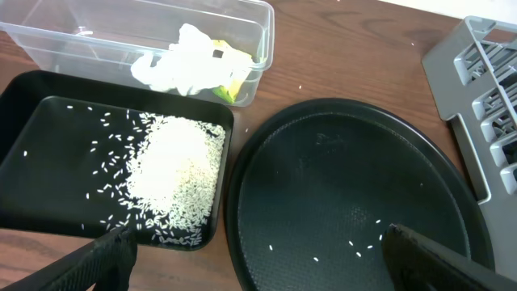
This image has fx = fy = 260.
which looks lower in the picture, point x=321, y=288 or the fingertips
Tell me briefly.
Point x=321, y=288 is lower in the picture.
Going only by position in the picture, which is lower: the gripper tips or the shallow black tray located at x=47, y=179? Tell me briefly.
In the picture, the gripper tips appear lower than the shallow black tray located at x=47, y=179.
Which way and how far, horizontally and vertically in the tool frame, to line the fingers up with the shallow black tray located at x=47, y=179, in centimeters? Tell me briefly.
It's 25.0 cm left and 9.7 cm down.
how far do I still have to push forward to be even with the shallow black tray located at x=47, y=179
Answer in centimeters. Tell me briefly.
Still 18.6 cm.
